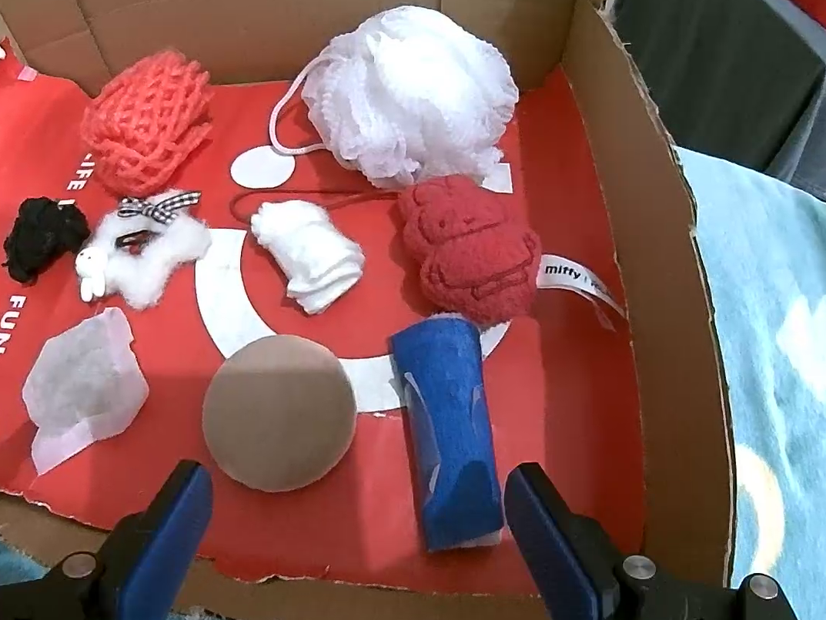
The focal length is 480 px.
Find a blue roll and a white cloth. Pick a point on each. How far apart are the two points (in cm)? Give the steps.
Blue roll: pixel (438, 362), depth ≈ 15.1 cm
White cloth: pixel (322, 264), depth ≈ 16.2 cm
Offset across the image ≈ 5.0 cm
Depth offset = 16.2 - 15.1 = 1.1 cm
Total distance = √(offset across the image² + depth offset²) = √(5.0² + 1.1²) = 5.1 cm
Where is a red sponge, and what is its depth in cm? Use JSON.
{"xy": [476, 254], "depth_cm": 15.0}
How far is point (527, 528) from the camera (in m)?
0.10
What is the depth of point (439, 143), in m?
0.17
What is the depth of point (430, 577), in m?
0.13
